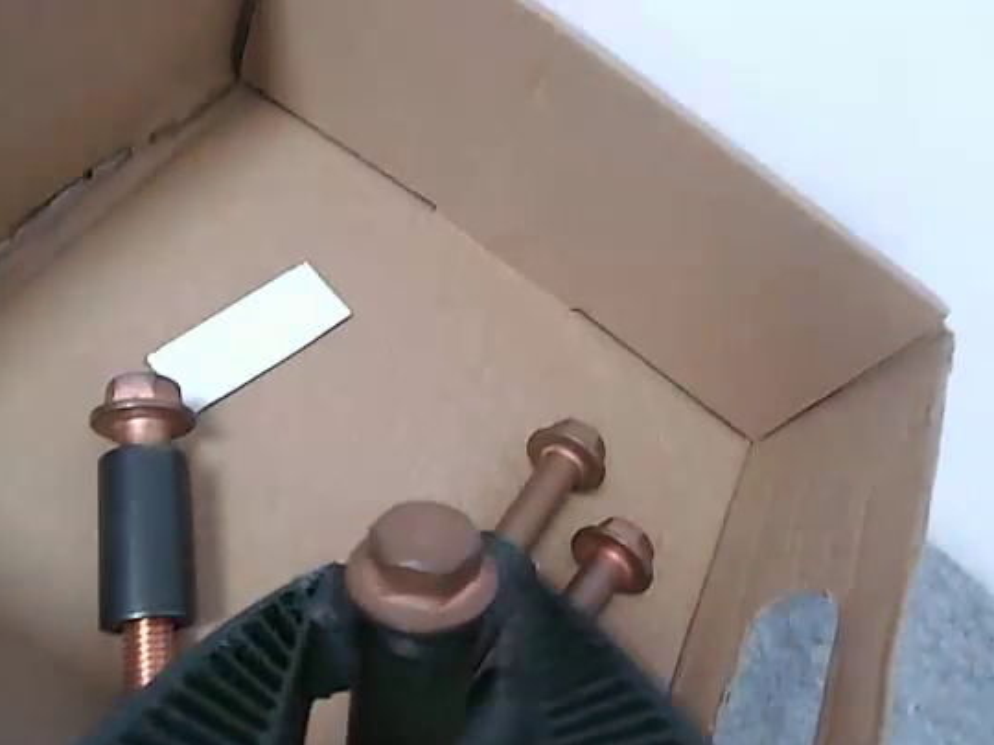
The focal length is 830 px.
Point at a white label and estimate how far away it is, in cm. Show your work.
Location: (251, 335)
Edges: (230, 306), (269, 371)
Span in the image = √((269 - 230)² + (371 - 306)²) = 76 px
Real span ≈ 1.9 cm
Distance from the camera = focal length · real span / span in the image = 830 · 1.9 / 76 = 20.8 cm
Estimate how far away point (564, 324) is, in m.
0.236
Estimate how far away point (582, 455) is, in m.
0.198
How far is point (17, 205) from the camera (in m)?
0.179
